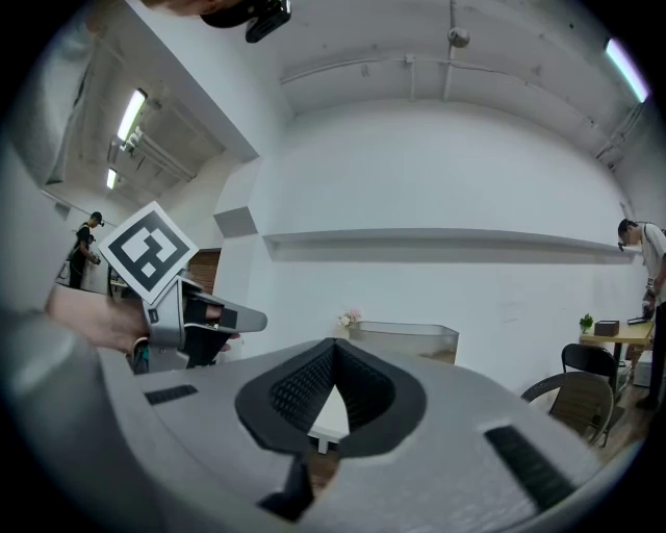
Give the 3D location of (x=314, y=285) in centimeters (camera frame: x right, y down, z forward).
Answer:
(-12.9, 16.0, 101.0)

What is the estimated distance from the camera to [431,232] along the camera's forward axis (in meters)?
0.806

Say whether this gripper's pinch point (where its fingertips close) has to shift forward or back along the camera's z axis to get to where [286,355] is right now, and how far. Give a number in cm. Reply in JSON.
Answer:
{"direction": "back", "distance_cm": 2.6}

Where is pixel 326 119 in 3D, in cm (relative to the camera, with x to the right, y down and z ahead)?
(-8.7, -149.1, 130.8)

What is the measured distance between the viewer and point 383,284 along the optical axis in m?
0.897

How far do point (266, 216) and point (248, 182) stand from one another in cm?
29.3

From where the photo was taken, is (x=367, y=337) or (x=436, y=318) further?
(x=436, y=318)

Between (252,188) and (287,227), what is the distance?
0.386m

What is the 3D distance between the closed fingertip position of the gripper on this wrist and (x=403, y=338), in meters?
0.418

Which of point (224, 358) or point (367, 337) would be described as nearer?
point (367, 337)

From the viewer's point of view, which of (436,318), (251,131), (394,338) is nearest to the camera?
(394,338)

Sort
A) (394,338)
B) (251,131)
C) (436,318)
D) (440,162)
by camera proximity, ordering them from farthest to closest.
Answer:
(251,131)
(440,162)
(436,318)
(394,338)

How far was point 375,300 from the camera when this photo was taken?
0.884 meters

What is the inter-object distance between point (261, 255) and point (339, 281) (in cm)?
57.8

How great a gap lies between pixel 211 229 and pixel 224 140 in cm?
85.8

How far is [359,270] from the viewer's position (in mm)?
961

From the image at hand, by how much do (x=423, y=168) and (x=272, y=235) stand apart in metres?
1.124

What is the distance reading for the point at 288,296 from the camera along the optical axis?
3.407 feet

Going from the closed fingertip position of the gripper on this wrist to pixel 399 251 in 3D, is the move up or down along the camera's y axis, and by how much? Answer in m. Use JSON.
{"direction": "up", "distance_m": 0.114}

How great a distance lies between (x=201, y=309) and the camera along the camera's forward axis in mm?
128

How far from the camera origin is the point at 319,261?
3.438 feet

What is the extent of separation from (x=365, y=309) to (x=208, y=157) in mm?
3435

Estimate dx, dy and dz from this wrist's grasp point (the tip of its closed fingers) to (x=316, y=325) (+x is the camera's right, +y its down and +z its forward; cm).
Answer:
(-10.3, 34.7, 82.5)

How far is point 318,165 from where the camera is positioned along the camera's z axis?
1100 millimetres

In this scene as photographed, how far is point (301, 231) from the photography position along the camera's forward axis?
96.6 cm

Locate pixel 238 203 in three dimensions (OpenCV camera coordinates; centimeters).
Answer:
(-66.8, -40.3, 95.8)

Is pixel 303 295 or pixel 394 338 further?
pixel 303 295
